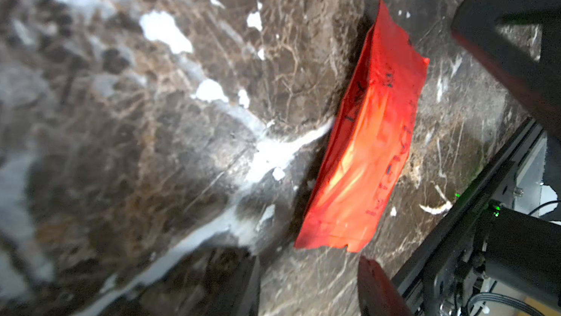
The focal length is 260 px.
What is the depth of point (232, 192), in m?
0.089
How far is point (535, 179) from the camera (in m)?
0.407
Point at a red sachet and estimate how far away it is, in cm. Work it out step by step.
Pixel: (368, 149)
Opposite edges: (335, 247), (406, 33)
Span in the image = sqrt((406 - 335)**2 + (247 - 33)**2) = 225 px
Actual span ~ 9.9 cm
Depth = focal length * actual span / span in the image = 260 * 9.9 / 225 = 11.4 cm
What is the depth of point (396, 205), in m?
0.159
